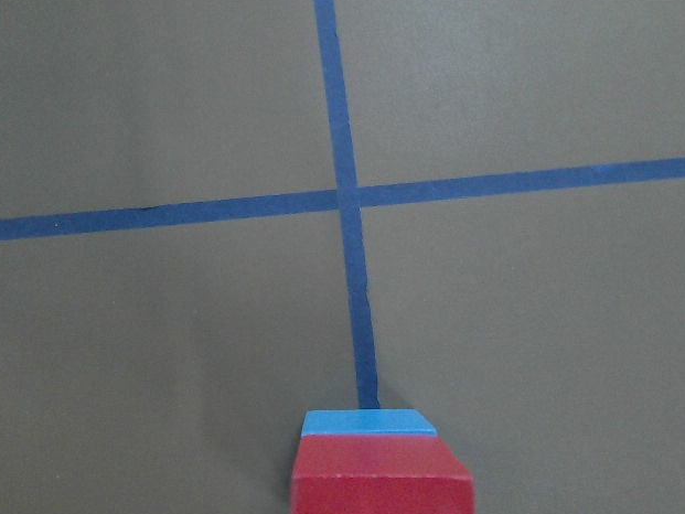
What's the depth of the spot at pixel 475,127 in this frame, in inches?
9.8 in
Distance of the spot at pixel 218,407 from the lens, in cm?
23.0 cm
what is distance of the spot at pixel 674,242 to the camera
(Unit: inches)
9.6 in
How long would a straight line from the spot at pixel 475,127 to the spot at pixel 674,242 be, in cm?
11.0 cm
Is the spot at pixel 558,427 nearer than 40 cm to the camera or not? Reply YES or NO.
YES
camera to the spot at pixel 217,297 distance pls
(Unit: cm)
23.5 cm
